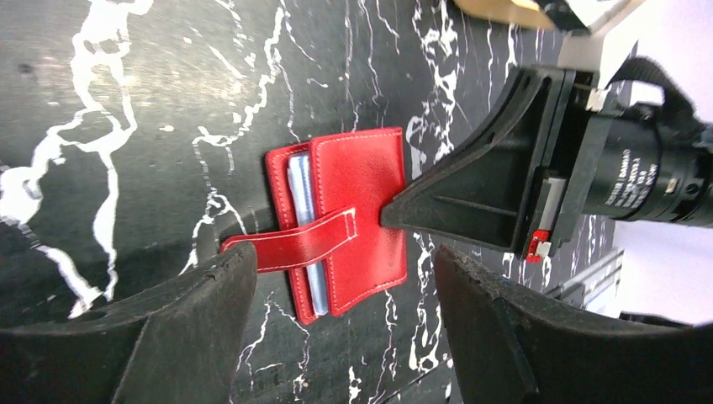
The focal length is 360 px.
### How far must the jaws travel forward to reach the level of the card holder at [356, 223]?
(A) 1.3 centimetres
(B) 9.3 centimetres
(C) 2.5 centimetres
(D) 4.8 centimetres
(D)

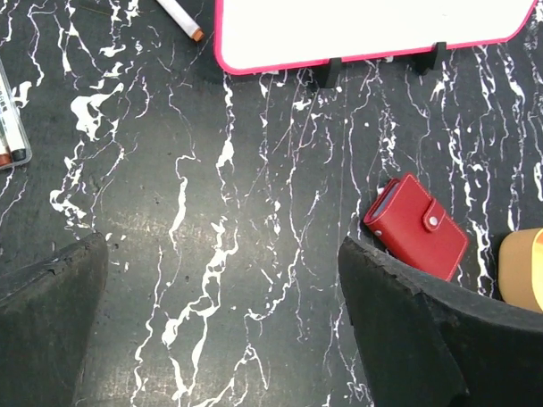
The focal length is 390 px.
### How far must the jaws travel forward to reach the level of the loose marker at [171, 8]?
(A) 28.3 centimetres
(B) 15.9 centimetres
(A)

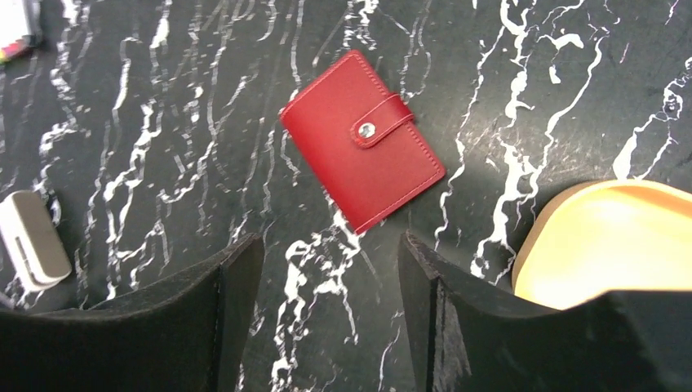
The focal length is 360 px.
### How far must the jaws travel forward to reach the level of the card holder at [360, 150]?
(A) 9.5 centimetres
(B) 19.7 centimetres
(A)

